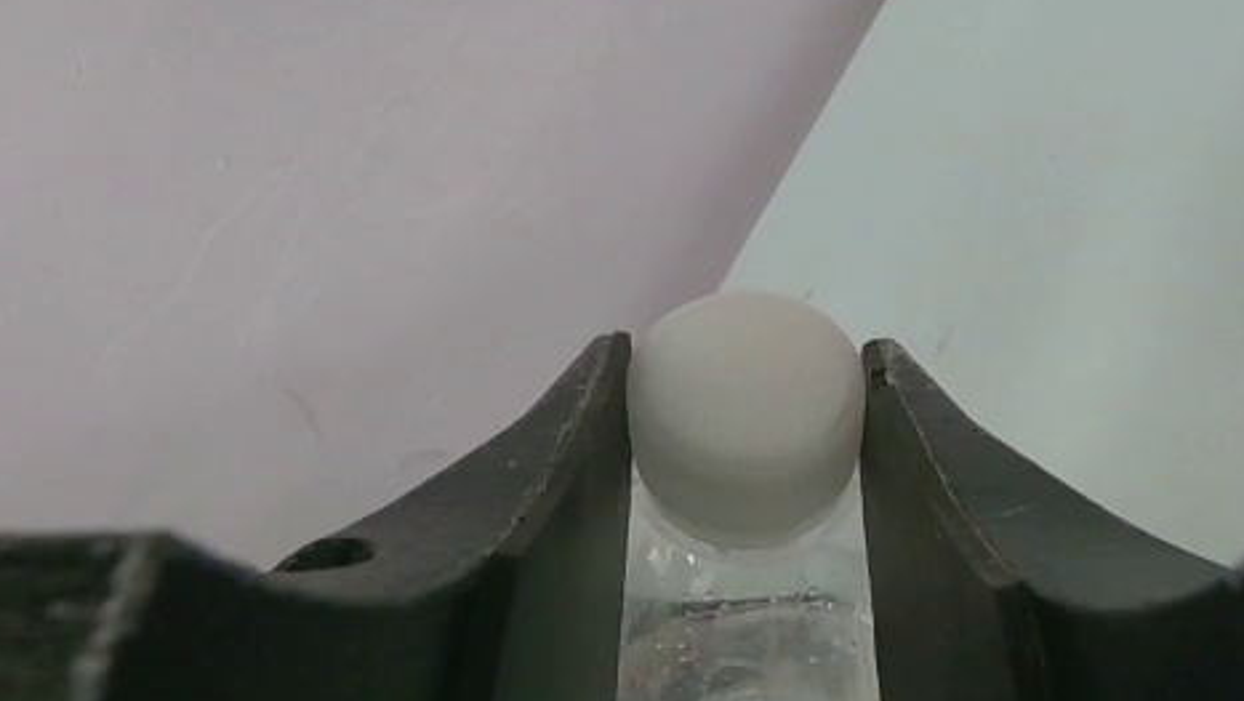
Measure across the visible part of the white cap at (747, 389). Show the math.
Real size ≈ 3.3 cm
Edge pixels: (747, 291), (747, 545)
Size in pixels = 545 - 291 = 254 px
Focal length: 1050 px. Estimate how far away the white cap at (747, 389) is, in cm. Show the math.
Depth = focal length · real size / size in pixels = 1050 · 3.3 / 254 = 13.6 cm
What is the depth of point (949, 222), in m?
0.726
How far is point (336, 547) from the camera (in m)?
0.077
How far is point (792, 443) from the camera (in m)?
0.131
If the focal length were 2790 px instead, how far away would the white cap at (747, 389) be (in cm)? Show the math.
Depth = focal length · real size / size in pixels = 2790 · 3.3 / 254 = 36.2 cm
